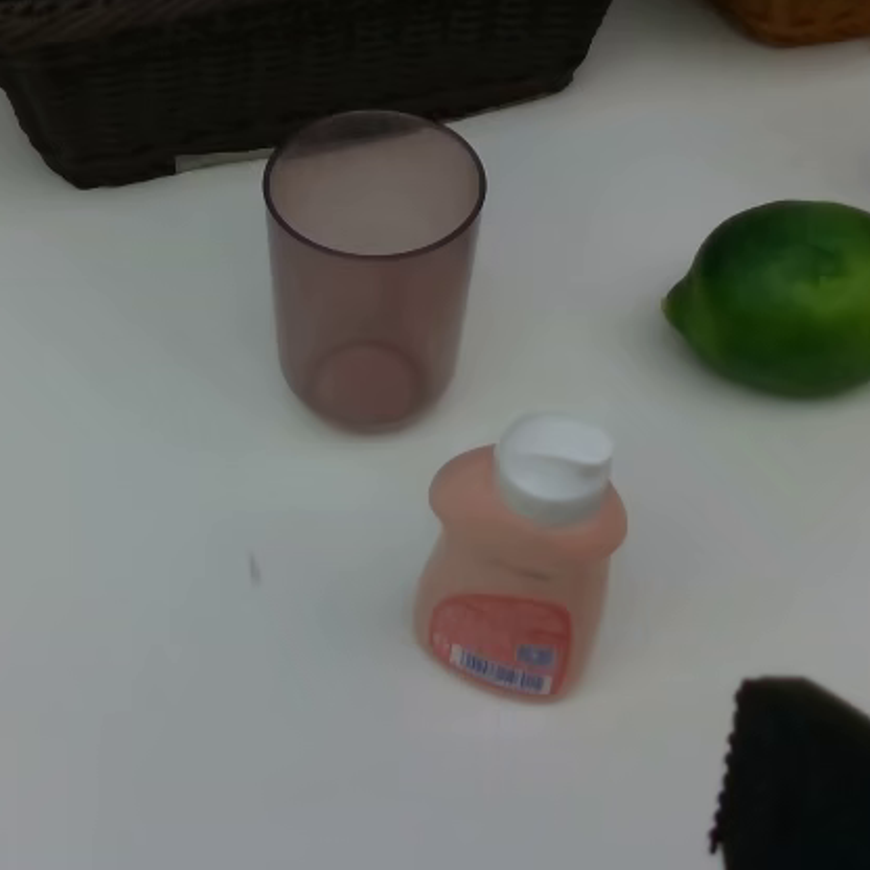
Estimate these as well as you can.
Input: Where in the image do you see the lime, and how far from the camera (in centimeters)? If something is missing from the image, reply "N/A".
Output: 808,298, 42 cm
